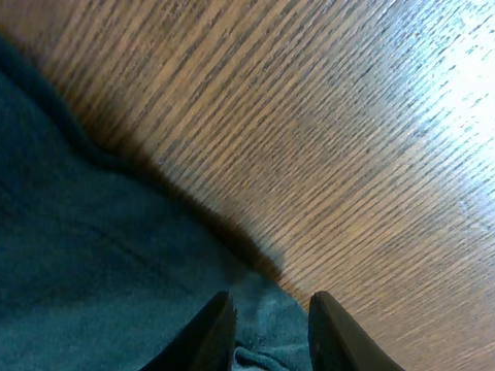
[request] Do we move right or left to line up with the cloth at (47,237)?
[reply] left
